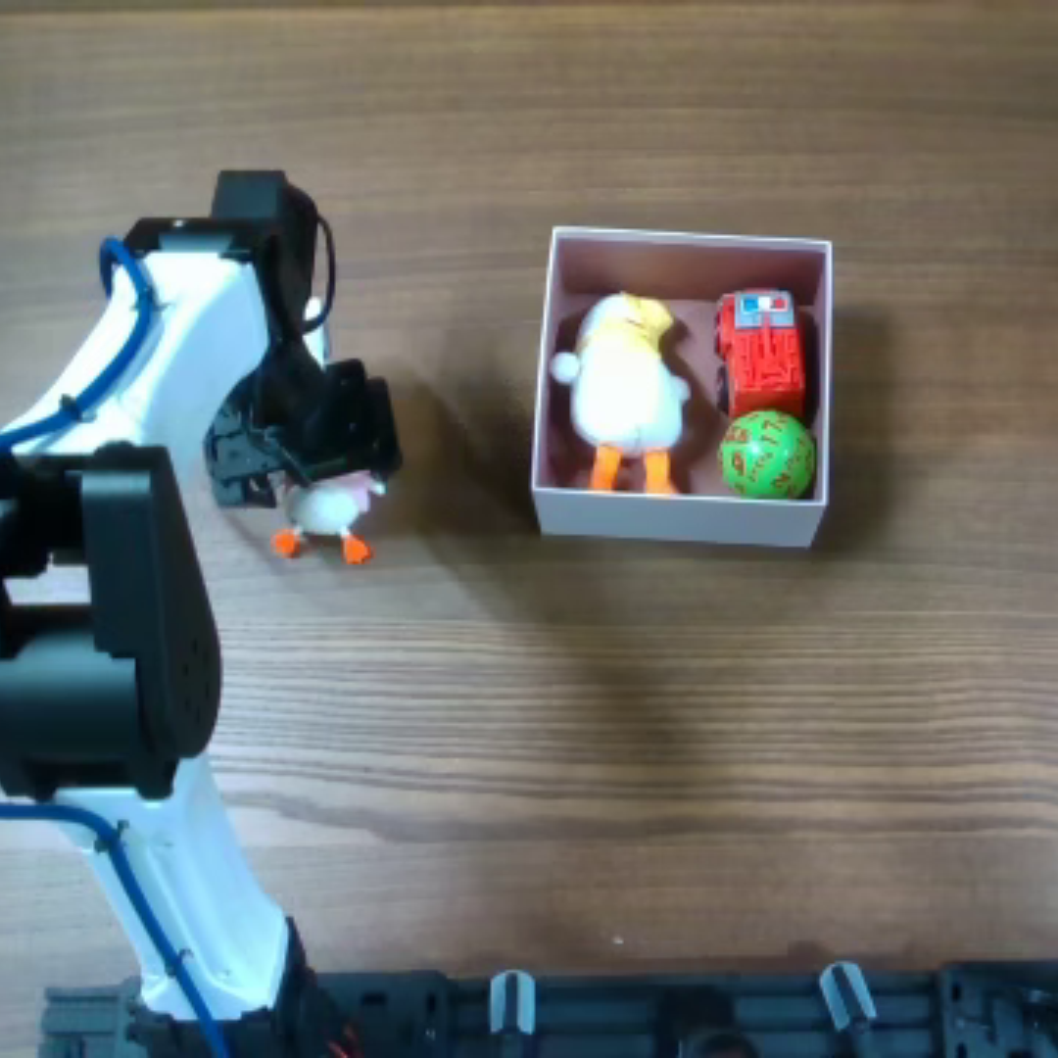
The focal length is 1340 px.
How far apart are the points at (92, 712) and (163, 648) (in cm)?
3.8
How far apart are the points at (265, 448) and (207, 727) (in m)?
0.31
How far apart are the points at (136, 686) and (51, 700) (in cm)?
3.2
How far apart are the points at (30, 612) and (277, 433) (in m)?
0.29
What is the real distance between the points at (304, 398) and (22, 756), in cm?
31.5
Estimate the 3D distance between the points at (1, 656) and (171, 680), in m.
0.07
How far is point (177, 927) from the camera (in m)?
0.61
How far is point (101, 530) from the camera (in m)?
0.49
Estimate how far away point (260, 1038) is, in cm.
67.5
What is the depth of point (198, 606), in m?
0.53
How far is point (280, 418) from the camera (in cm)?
78.4
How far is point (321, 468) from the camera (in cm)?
83.1
